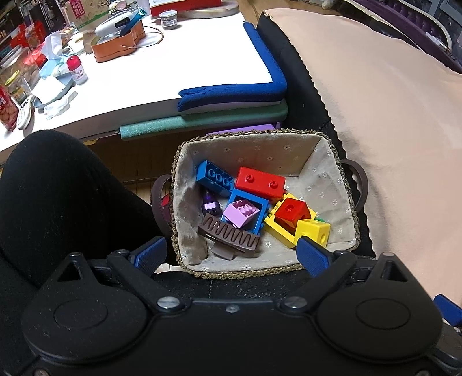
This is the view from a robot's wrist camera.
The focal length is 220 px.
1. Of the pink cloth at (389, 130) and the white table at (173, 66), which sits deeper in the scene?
The white table
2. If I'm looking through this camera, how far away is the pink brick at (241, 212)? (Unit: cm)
27.3 centimeters
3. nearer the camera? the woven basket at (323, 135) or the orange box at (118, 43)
The woven basket
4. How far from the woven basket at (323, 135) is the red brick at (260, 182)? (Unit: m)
0.118 meters
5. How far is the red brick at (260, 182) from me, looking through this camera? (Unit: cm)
31.4 centimeters
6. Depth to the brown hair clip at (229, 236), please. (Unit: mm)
273 millimeters
